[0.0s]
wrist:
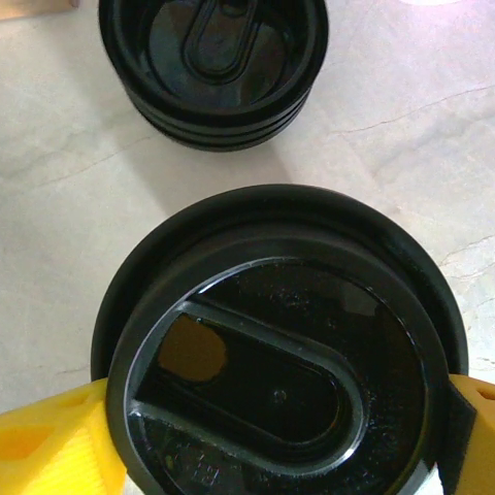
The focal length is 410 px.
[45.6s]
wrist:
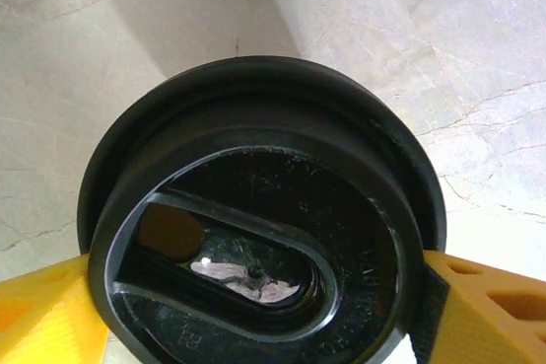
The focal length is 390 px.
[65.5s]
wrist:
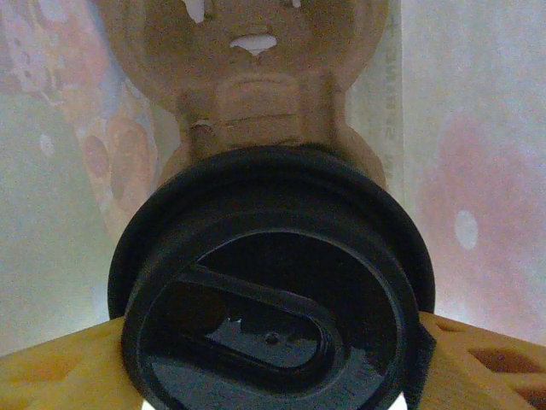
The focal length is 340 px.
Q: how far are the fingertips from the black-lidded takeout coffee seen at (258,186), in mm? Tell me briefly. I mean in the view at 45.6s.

Something like 27 millimetres.

